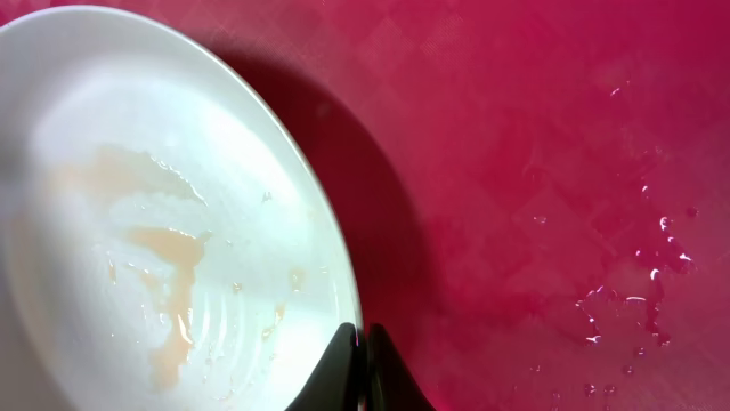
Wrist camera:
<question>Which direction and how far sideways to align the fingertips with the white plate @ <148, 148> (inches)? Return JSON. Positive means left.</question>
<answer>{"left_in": 2.8}</answer>
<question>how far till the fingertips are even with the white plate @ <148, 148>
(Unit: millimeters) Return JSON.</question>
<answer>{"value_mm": 47}</answer>
